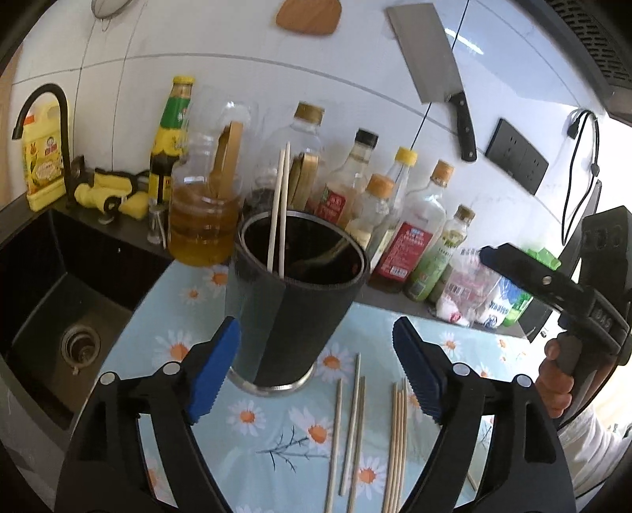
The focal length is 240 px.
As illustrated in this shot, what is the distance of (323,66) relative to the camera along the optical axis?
0.953 feet

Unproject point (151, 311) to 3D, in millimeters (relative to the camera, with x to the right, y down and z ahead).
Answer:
(-205, 69, 250)

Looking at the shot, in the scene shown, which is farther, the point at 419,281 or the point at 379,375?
the point at 419,281

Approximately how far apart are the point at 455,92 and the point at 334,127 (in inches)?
8.45

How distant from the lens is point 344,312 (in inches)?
7.33

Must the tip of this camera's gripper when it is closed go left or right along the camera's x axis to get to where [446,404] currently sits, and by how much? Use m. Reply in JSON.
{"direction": "right", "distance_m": 0.042}

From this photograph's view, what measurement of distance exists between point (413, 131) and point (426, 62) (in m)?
0.127

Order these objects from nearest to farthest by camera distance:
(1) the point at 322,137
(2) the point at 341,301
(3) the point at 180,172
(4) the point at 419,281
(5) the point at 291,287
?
(5) the point at 291,287
(2) the point at 341,301
(3) the point at 180,172
(1) the point at 322,137
(4) the point at 419,281

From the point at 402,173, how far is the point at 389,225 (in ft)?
0.270

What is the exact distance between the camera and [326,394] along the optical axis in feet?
0.821

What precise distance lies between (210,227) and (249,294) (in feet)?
0.637

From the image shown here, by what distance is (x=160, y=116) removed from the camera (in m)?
0.333

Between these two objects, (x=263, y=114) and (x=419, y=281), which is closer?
(x=263, y=114)

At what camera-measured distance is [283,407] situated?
22.2 centimetres

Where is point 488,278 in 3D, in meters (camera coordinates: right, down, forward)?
(0.332, 0.041, 0.382)

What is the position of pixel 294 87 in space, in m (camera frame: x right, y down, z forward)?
(-0.033, -0.265, 0.312)

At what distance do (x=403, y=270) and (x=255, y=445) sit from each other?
1.177ft

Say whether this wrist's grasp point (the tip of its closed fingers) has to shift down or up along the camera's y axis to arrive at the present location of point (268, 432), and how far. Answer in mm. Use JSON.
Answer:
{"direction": "down", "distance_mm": 141}

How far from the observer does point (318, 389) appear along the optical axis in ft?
0.831

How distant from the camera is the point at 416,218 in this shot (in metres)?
0.374

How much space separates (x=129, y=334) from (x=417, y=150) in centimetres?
49.4

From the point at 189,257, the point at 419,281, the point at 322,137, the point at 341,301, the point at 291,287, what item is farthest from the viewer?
the point at 419,281

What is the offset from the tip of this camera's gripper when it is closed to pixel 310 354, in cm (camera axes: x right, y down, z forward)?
(-0.4, 5.4, 8.0)

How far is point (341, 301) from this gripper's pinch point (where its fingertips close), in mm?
40

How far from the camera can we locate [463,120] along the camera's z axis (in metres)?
0.297

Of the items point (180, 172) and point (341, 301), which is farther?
point (180, 172)

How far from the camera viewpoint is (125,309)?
1.338 ft
